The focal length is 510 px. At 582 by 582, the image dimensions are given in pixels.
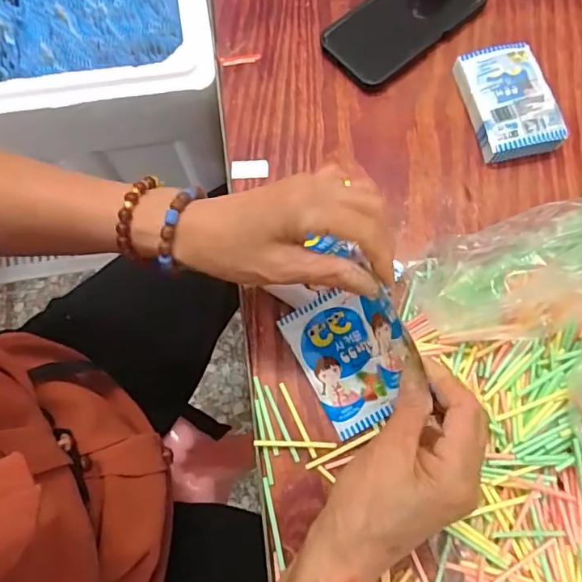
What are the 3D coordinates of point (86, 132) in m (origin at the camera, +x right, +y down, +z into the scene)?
(-0.205, -0.159, 0.528)

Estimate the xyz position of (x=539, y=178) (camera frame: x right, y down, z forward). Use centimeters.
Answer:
(22.5, -10.2, 44.7)

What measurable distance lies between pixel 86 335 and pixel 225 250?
0.34 meters

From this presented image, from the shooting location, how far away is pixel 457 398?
0.909 ft

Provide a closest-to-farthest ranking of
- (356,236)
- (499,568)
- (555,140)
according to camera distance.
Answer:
(356,236), (499,568), (555,140)

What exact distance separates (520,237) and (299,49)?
0.29m

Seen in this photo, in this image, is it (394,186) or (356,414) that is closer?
(356,414)

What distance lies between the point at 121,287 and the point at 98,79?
0.743ft

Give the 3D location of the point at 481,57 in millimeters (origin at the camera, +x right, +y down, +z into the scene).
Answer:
(175, -214, 458)

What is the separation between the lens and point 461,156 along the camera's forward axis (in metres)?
0.45

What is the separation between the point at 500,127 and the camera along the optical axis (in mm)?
437

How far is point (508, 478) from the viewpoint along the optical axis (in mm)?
350

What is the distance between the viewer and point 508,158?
0.46 m

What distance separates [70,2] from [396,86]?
1.486 ft

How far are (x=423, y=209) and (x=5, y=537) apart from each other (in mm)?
368

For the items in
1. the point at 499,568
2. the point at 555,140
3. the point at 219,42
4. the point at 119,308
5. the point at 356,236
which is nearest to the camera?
the point at 356,236

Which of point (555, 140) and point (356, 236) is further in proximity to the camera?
point (555, 140)

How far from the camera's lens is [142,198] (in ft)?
1.04

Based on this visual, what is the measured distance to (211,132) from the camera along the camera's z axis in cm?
55.2

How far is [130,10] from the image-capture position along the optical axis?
645 mm

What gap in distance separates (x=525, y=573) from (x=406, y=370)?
0.18 m

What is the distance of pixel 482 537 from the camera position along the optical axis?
0.35 meters
